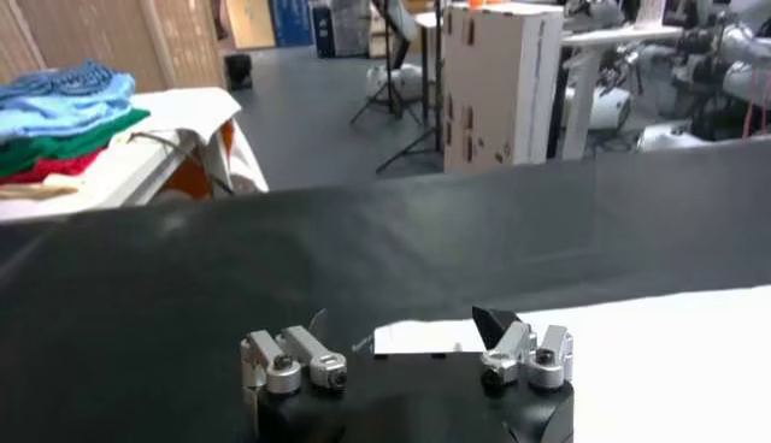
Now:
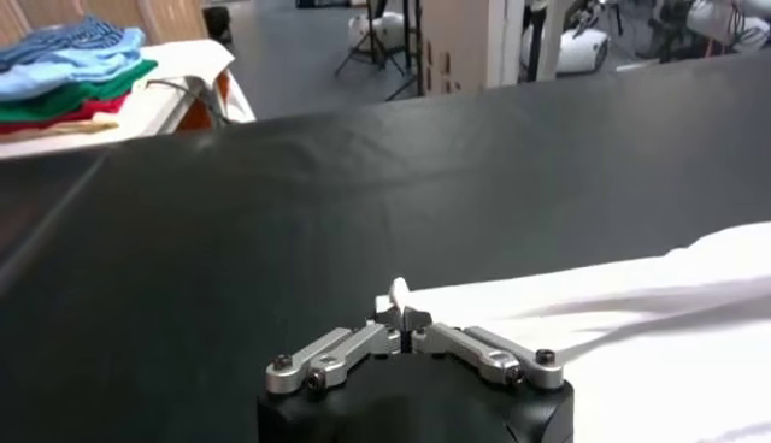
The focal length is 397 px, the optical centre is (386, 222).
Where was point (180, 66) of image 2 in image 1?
[175, 117]
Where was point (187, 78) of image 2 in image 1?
[180, 132]
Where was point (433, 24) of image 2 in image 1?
[457, 81]
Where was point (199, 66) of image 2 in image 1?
[196, 118]
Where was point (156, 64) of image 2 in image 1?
[147, 114]
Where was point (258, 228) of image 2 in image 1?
[211, 391]
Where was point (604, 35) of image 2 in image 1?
[627, 94]
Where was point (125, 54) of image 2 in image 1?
[110, 103]
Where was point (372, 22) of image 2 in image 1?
[391, 73]
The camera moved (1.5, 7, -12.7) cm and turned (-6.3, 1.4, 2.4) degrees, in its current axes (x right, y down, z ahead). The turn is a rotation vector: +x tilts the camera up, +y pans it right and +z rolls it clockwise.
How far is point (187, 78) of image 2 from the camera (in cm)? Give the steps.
In image 1: (180, 132)
Lens distortion: small
Corrected for the turn = (180, 132) rotated by (6.3, -1.4, -2.4) degrees = (156, 93)
Disparity in x = 156 − 187 = -31 px
Pixels from centre = 156 − 386 = -230 px
Depth = (focal length × move right − pixels from centre × move ahead) ÷ disparity = (397 × 1.5 − (-230) × (-12.7)) ÷ (-31) = (595.5 − 2921) ÷ (-31) = -2325.5 ÷ (-31) = 75.0 cm
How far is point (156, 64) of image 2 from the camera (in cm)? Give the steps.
In image 1: (147, 114)
Lens distortion: small
Corrected for the turn = (147, 114) rotated by (6.3, -1.4, -2.4) degrees = (119, 74)
Disparity in x = 119 − 156 = -37 px
Pixels from centre = 119 − 386 = -267 px
Depth = (focal length × move right − pixels from centre × move ahead) ÷ disparity = (397 × 1.5 − (-267) × (-12.7)) ÷ (-37) = (595.5 − 3390.9) ÷ (-37) = -2795.4 ÷ (-37) = 75.6 cm
